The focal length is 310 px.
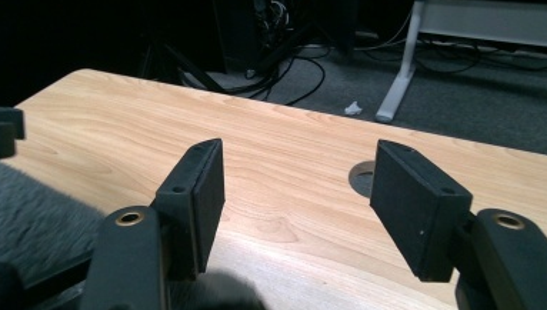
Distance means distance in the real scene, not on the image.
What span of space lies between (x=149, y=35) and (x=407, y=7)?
4.289 feet

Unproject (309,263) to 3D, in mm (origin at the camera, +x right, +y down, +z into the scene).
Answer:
(28, 87, 247)

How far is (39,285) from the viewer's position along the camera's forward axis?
0.204 ft

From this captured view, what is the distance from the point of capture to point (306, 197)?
29.4 cm

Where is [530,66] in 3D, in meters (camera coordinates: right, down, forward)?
(1.226, -0.423, 1.466)

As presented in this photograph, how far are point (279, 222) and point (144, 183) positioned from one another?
156 millimetres

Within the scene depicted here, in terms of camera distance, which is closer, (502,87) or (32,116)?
(32,116)

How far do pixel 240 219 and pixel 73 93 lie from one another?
1.286 feet

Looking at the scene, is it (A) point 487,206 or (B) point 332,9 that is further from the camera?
(B) point 332,9

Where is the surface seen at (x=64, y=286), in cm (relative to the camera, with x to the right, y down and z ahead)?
(-4.4, 2.8, 6.4)

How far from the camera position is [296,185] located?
0.31 metres

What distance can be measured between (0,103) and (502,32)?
6.160 feet

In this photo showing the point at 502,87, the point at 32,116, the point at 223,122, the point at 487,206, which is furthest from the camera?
the point at 502,87

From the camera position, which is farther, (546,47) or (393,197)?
(546,47)

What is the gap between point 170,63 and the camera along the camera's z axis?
59.11 inches

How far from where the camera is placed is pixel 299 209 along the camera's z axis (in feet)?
0.94

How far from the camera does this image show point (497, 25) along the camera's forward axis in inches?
47.25

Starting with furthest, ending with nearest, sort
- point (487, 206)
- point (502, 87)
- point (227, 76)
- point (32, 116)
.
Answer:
point (227, 76), point (502, 87), point (32, 116), point (487, 206)

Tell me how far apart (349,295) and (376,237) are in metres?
0.05

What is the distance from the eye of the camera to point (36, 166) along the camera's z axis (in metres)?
0.38

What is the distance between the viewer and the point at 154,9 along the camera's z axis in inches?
53.93

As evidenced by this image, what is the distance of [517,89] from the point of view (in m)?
1.36

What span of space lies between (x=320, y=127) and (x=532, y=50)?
5.659ft
